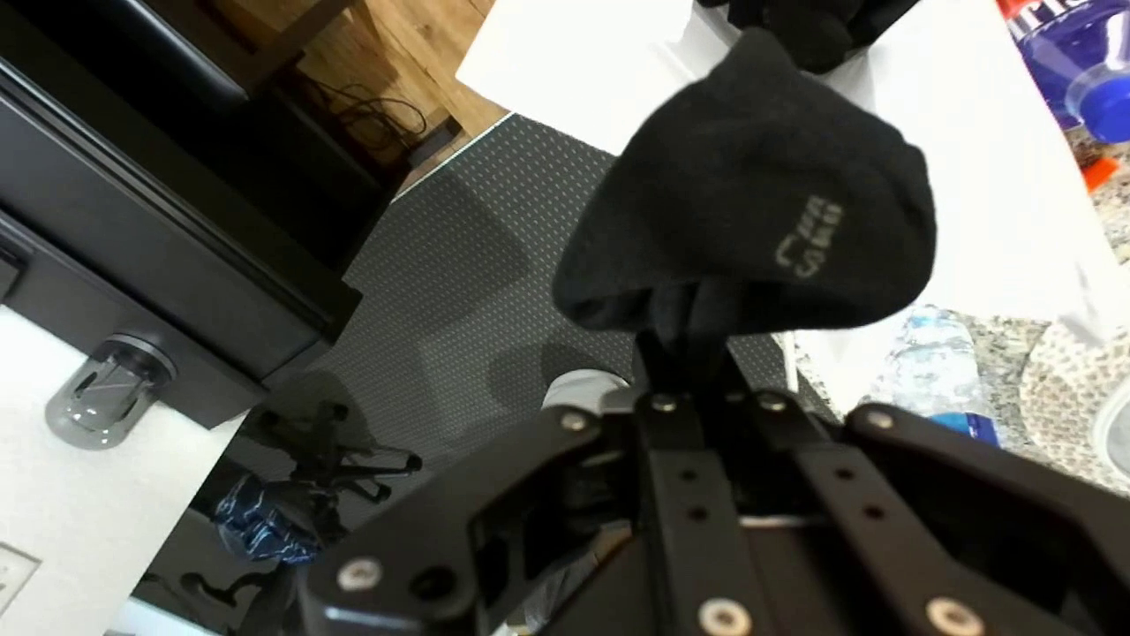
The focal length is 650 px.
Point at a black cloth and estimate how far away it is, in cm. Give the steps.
Location: (750, 194)
Opposite edges: (674, 348), (857, 108)
Span in the image = √((857 − 674)² + (348 − 108)²) = 302 px
Actual span ≈ 6.3 cm
Distance = focal length × actual span / span in the image = 650 × 6.3 / 302 = 13.6 cm
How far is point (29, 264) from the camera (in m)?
1.026
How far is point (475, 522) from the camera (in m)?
0.094
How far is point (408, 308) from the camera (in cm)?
206.5
